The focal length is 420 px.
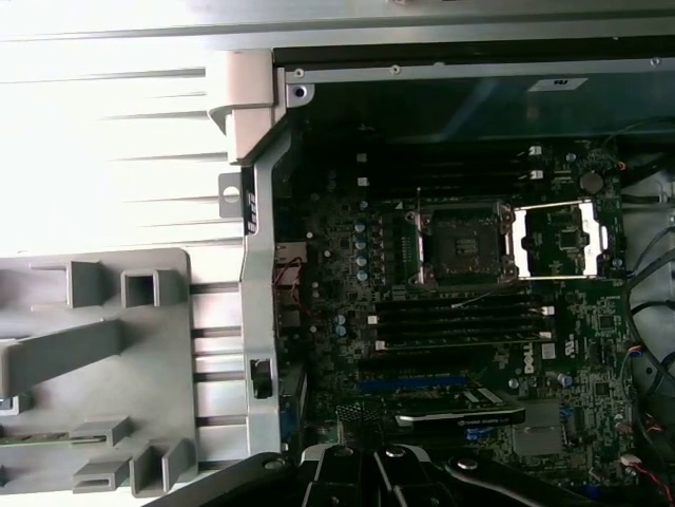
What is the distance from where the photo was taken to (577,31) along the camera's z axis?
393 millimetres

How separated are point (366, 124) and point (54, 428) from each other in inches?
14.68

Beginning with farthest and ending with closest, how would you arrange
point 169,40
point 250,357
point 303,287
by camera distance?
1. point 169,40
2. point 303,287
3. point 250,357

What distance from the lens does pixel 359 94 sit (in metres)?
0.237

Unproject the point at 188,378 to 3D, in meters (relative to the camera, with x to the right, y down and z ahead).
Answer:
(-0.131, 0.108, 0.372)

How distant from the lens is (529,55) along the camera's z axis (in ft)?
0.709

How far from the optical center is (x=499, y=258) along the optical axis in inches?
14.18

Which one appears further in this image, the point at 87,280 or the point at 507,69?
the point at 87,280

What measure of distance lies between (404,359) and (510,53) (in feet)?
0.792

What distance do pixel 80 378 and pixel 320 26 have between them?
0.386m

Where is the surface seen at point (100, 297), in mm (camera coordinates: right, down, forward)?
(-209, 35, 370)

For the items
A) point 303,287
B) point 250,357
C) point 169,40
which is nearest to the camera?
point 250,357

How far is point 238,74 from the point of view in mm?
212

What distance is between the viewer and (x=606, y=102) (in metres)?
0.290

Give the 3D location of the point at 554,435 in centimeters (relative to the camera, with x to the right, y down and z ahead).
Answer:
(18.9, 15.4, 35.8)

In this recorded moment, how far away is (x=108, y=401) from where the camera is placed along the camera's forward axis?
0.368 m

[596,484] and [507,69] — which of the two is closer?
[507,69]

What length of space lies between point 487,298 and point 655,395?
0.173 meters

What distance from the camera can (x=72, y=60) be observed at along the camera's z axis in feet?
1.254

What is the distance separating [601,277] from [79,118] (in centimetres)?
49.1

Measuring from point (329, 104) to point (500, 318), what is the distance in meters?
0.231

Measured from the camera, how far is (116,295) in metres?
0.373

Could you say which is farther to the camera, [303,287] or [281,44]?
[281,44]
